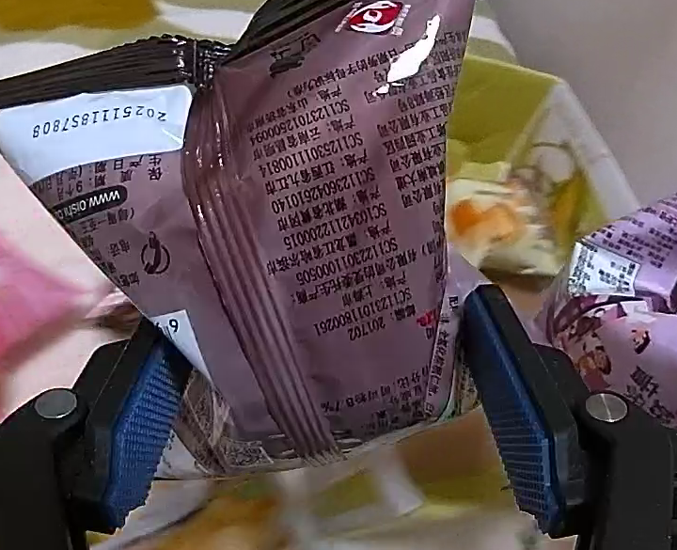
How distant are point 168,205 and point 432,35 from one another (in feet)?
0.16

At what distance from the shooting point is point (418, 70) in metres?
0.09

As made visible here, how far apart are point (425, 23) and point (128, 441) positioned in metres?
0.08

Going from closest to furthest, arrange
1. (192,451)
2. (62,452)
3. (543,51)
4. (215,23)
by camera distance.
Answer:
1. (62,452)
2. (192,451)
3. (215,23)
4. (543,51)

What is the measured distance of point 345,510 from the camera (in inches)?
10.73

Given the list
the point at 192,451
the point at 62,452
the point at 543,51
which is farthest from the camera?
the point at 543,51

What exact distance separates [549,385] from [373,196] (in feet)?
0.14

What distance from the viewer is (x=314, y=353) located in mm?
100

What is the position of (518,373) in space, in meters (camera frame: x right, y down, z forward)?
(0.030, 0.018, 0.094)

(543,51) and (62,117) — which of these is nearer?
(62,117)

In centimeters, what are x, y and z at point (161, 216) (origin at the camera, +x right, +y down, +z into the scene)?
(-2.7, -0.8, 8.7)

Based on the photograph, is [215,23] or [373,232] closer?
[373,232]

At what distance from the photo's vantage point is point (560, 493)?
7.4 cm

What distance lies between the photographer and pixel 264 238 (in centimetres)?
8.9

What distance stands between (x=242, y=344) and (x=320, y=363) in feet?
0.05

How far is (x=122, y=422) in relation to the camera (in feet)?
0.27

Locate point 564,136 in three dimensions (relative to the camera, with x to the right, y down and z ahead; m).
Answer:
(0.191, -0.110, 0.452)

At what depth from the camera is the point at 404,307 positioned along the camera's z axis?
9.9 cm

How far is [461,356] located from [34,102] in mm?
95

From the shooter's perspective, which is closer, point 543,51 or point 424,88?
point 424,88

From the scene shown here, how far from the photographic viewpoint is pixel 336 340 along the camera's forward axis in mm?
99

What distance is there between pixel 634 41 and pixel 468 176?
70.9cm

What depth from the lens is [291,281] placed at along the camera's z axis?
9.2 centimetres
